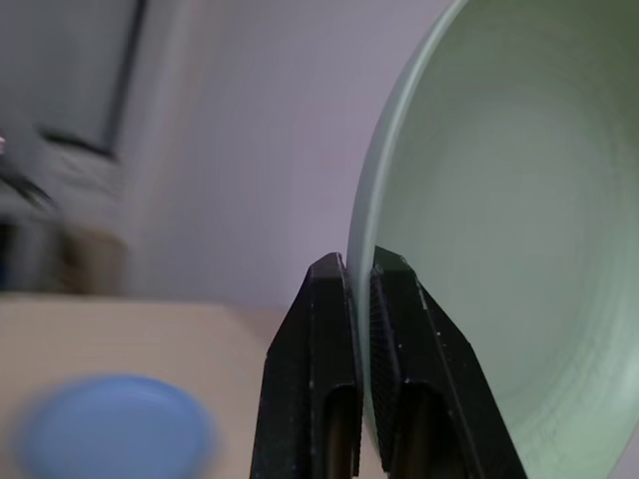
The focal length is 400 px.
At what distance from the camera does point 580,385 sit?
0.520 feet

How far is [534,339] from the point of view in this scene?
0.151 metres

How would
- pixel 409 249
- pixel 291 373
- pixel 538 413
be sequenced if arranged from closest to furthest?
1. pixel 291 373
2. pixel 409 249
3. pixel 538 413

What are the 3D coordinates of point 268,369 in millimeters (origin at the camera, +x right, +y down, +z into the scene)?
(-7, 21, 63)

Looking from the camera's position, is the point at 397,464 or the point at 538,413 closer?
the point at 397,464

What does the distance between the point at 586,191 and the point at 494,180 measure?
5.6 cm

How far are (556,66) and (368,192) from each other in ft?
0.328

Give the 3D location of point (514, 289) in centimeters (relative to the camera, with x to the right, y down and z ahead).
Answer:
(7.2, 1.8, 14.1)

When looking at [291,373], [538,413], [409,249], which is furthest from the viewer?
[538,413]

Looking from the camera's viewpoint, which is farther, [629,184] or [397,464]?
[629,184]

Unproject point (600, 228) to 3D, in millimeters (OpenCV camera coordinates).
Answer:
(118, -4, 160)

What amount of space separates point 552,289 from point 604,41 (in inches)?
3.50

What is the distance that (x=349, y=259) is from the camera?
0.079 m

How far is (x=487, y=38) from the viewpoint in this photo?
0.108 meters

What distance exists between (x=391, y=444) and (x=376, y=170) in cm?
4.9

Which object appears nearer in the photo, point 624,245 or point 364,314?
point 364,314

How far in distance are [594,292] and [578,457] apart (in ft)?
0.213

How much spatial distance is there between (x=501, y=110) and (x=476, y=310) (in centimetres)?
6.6

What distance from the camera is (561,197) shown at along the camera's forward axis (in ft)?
0.484

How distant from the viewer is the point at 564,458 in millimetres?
144

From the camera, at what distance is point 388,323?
67 millimetres

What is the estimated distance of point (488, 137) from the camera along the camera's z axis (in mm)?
123

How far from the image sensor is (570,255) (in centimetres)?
15.5
